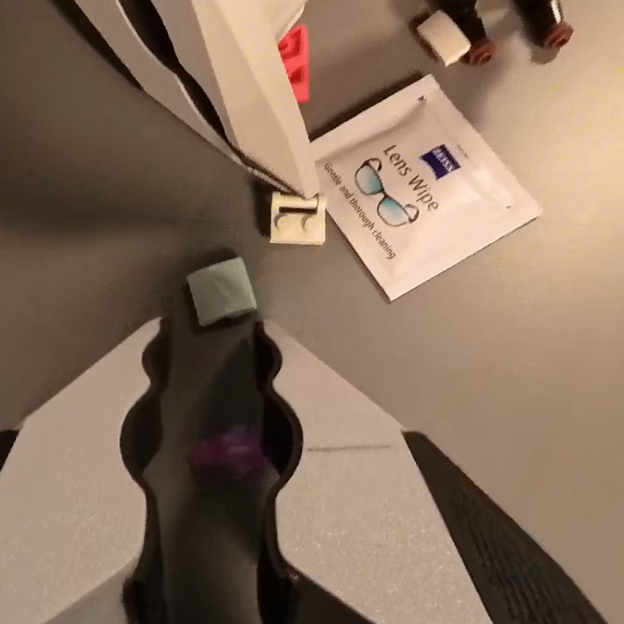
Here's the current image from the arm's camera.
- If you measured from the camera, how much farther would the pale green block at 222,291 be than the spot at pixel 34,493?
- About 8.4 cm
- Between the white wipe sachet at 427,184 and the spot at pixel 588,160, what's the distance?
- About 4.6 cm
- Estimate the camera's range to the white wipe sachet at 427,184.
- About 17.2 cm
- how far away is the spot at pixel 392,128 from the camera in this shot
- About 17.9 cm
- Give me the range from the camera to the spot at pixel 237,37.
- About 13.7 cm
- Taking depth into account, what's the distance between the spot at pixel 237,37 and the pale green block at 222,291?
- About 6.3 cm
